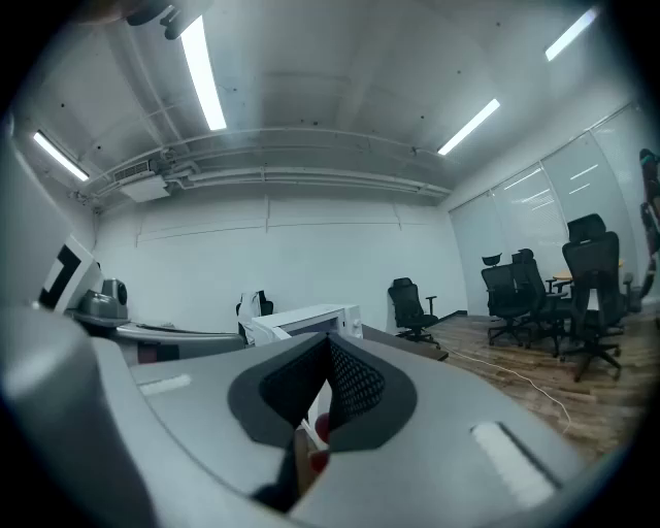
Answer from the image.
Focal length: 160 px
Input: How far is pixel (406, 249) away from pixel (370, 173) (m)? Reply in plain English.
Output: roughly 1.53 m
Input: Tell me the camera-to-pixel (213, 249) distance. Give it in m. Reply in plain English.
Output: Looks like 2.07 m.
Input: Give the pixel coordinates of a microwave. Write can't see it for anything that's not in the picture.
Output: (305, 322)
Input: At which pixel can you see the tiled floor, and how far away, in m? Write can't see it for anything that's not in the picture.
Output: can't see it
